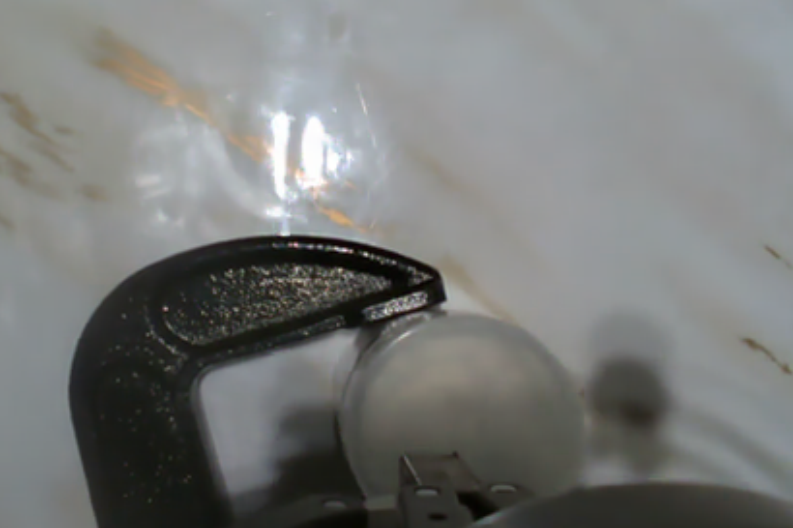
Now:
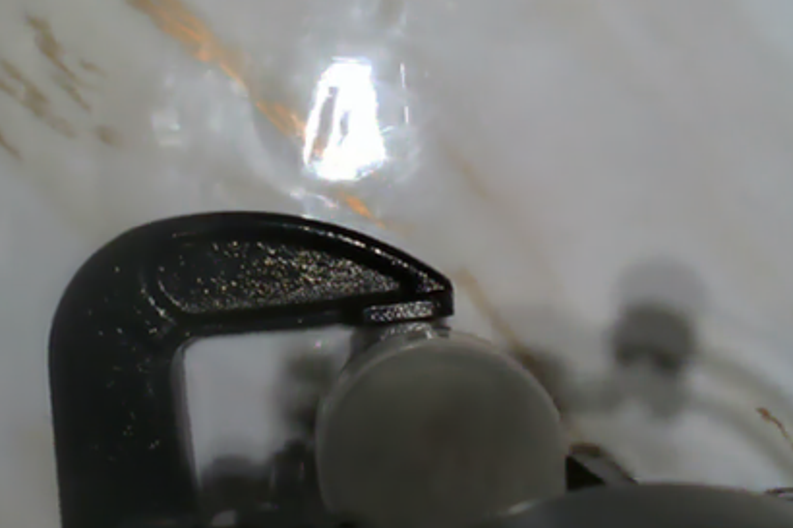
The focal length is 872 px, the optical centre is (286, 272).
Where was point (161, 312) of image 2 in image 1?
[172, 349]
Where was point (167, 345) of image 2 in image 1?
[183, 379]
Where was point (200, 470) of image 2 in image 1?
[233, 500]
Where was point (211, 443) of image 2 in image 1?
[239, 474]
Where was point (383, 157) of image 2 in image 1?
[354, 168]
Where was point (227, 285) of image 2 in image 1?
[230, 312]
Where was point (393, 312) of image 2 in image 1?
[391, 307]
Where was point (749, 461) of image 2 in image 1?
[751, 392]
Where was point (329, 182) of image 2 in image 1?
[307, 200]
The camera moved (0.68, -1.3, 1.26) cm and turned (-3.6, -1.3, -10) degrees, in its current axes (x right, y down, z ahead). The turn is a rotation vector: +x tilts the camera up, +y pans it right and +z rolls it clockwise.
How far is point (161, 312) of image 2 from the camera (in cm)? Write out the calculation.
In image 1: (172, 349)
Lens distortion: small
Without the rotation = (172, 349) rotated by (3.6, 1.3, 10) degrees = (185, 275)
Parallax in y = 275 − 312 = -37 px
Pixels from centre = 275 − 272 = 3 px
Depth = (focal length × move down − pixels from centre × move ahead) ÷ parallax = (872 × (-1.3) − 3 × 1.26) ÷ (-37) = (-1133.6 − 3.78) ÷ (-37) = -1137.38 ÷ (-37) = 30.7 cm
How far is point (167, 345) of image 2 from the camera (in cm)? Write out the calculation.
In image 1: (183, 379)
Lens distortion: small
Without the rotation = (183, 379) rotated by (3.6, 1.3, 10) degrees = (191, 306)
Parallax in y = 306 − 345 = -39 px
Pixels from centre = 306 − 272 = 34 px
Depth = (focal length × move down − pixels from centre × move ahead) ÷ parallax = (872 × (-1.3) − 34 × 1.26) ÷ (-39) = (-1133.6 − 42.84) ÷ (-39) = -1176.44 ÷ (-39) = 30.2 cm
